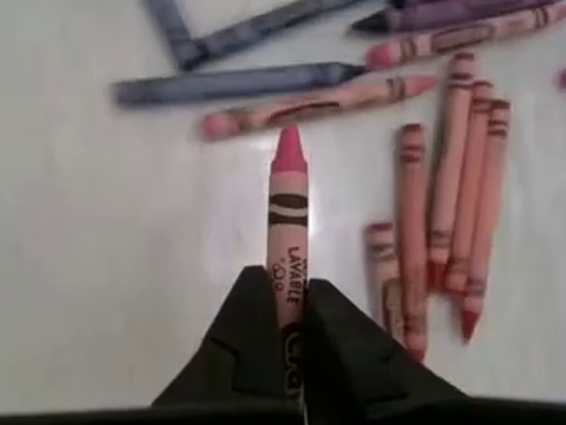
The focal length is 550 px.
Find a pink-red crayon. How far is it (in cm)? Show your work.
Pixel: (487, 220)
Opposite edges: (470, 337), (503, 101)
Span in pixels = sqrt((503 - 470)^2 + (337 - 101)^2) = 238 px
Physical span ≈ 9.4 cm
Depth = focal length * physical span / span in pixels = 550 * 9.4 / 238 = 21.7 cm
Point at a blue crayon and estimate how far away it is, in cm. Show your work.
Pixel: (293, 78)
Opposite edges: (116, 94), (366, 71)
Span in pixels = sqrt((366 - 116)^2 + (94 - 71)^2) = 251 px
Physical span ≈ 9.1 cm
Depth = focal length * physical span / span in pixels = 550 * 9.1 / 251 = 19.9 cm
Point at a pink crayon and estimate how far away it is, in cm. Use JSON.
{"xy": [461, 74], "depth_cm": 20.8}
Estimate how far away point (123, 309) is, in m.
0.169
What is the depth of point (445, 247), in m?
0.192
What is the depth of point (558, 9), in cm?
22.6
